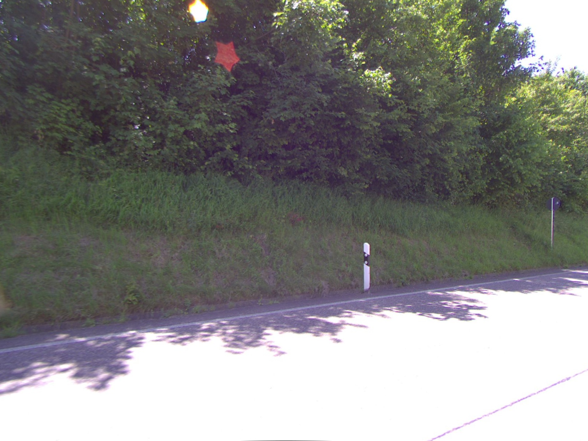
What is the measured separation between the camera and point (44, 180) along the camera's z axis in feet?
23.9

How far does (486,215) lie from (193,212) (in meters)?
13.5

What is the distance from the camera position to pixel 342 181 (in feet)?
45.4

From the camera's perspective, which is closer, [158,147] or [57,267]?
[57,267]

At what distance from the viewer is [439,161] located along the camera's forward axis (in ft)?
45.8

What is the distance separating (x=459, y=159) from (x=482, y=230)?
2969 mm

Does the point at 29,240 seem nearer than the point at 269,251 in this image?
Yes

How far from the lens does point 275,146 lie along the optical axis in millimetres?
11023

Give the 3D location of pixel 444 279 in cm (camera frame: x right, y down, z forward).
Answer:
(444, 167, 1078)

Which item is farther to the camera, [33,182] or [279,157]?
[279,157]

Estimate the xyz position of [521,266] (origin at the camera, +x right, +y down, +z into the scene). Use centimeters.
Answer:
(865, 168, 1391)

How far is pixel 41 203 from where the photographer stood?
258 inches

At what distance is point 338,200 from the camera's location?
37.6 feet

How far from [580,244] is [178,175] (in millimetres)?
20346

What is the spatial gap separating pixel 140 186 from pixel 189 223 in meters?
1.46

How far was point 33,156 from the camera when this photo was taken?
24.8 feet

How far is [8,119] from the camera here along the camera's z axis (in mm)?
8087

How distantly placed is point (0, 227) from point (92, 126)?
3325 millimetres

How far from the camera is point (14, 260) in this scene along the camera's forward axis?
5.54 metres

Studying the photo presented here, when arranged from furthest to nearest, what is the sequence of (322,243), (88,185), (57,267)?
(322,243), (88,185), (57,267)

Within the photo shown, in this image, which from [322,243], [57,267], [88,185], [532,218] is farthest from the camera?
[532,218]

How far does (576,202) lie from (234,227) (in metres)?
25.7

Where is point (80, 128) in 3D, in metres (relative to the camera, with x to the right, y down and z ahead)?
(-4.96, -2.07, 8.35)
